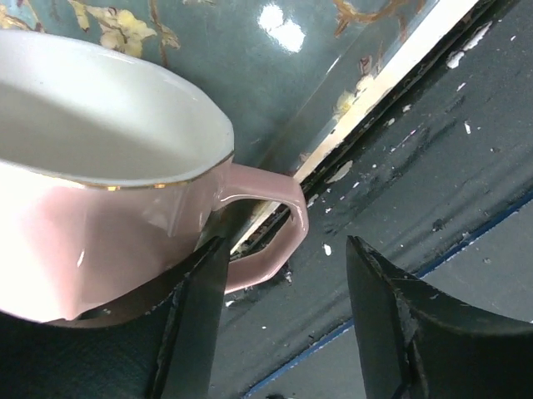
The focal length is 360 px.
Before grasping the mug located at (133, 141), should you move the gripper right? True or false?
false

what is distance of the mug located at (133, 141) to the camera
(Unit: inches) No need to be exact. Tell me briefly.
4 inches or so.

